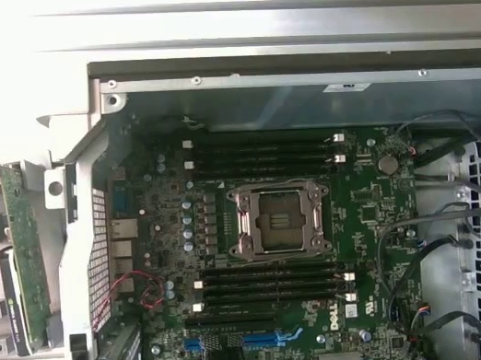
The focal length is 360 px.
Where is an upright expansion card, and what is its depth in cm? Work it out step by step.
Pixel: (25, 255)
Opposite edges: (5, 168), (37, 349)
Span in pixels = sqrt((37 - 5)^2 + (349 - 168)^2) = 184 px
Real span: about 15.5 cm
Distance from the camera = focal length * real span / span in pixels = 360 * 15.5 / 184 = 30.3 cm
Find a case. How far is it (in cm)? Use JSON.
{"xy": [279, 80], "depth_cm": 21.6}
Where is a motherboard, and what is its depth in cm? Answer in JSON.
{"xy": [370, 201], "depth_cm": 36.6}
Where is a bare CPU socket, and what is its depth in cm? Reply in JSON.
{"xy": [279, 218], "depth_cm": 35.9}
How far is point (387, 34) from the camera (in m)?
0.39
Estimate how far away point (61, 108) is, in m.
0.21
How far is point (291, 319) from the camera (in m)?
0.36
